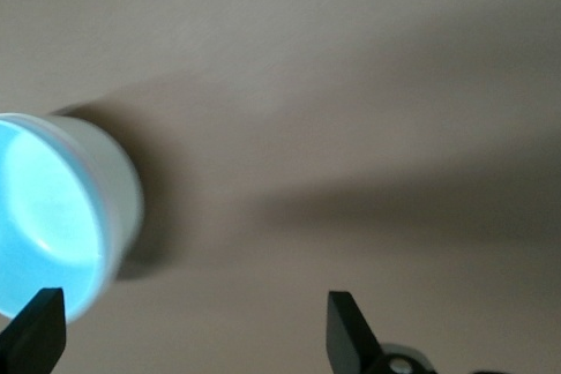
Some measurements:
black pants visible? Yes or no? No
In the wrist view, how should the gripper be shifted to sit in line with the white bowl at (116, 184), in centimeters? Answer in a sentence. The in-plane displacement between the gripper axis and the white bowl at (116, 184) amounts to 5.1 cm to the left and 2.5 cm up.
